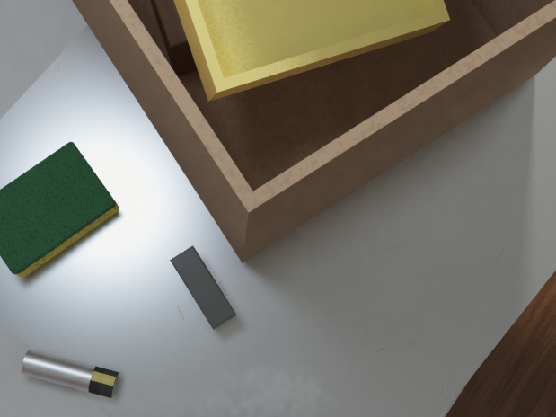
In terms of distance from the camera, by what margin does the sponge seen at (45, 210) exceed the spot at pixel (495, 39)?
about 16.7 centimeters
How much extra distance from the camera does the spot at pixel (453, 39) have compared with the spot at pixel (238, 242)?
about 10.8 centimeters
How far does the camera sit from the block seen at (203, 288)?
about 58.8 centimeters
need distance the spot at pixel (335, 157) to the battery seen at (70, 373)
about 27.6 centimeters
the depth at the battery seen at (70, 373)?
about 58.0 centimeters
